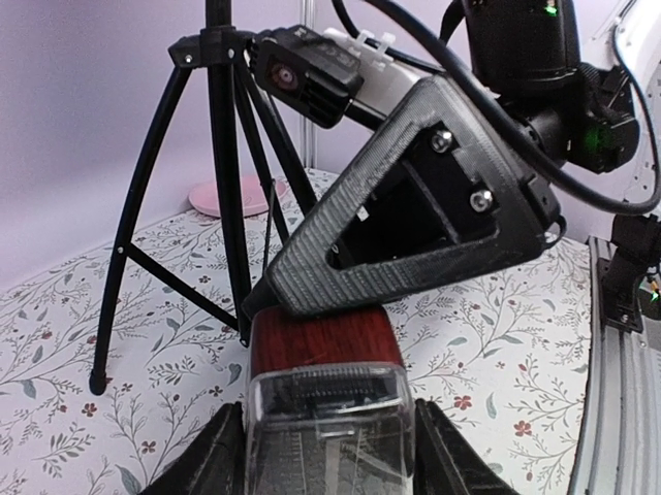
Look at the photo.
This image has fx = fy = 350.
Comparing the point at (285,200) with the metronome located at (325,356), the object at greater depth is the point at (285,200).
